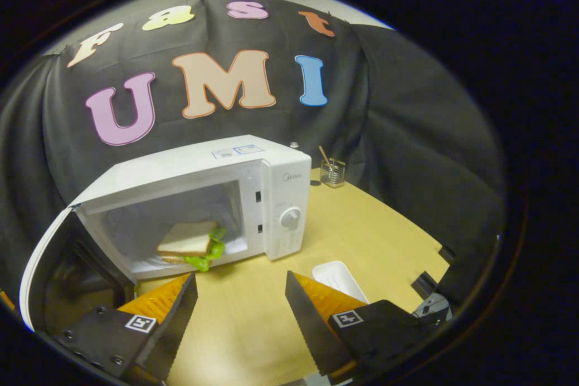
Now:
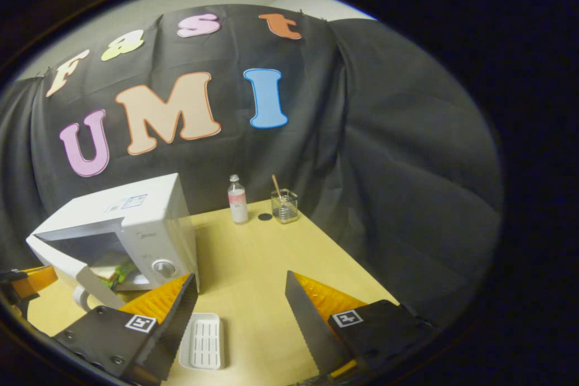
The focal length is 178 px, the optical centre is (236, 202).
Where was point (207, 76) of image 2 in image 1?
[264, 54]
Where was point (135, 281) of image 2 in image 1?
[228, 250]
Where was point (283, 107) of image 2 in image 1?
[324, 90]
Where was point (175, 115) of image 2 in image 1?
[235, 84]
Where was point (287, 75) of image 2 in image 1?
[327, 64]
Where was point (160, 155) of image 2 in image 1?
[215, 121]
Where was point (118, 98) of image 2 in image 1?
[176, 61]
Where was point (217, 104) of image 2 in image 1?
[273, 80]
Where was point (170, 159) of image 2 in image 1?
[225, 126]
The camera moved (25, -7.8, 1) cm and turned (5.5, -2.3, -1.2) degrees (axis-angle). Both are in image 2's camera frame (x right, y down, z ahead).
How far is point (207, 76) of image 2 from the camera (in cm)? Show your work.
Same point in image 1: (264, 54)
Lens distortion: too large to triangulate
Depth ~ 49.6 cm
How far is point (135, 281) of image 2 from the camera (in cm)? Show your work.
Same point in image 1: (228, 250)
Lens distortion: too large to triangulate
Depth ~ 35.9 cm
